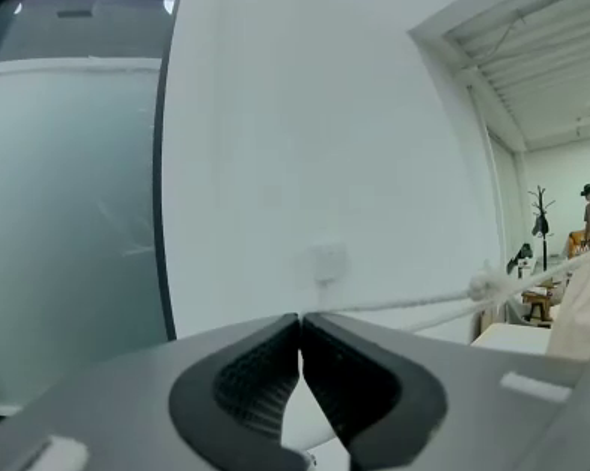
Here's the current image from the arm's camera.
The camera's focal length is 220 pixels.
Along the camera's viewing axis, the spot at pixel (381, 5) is 79.2 cm out.
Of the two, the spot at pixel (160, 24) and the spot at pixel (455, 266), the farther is the spot at pixel (455, 266).
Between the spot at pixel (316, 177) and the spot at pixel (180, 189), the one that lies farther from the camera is the spot at pixel (316, 177).
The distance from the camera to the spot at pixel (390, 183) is 69.7 cm.
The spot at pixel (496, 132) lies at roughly 240.9 cm from the camera.
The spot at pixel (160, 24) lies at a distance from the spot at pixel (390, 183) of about 110.0 cm.
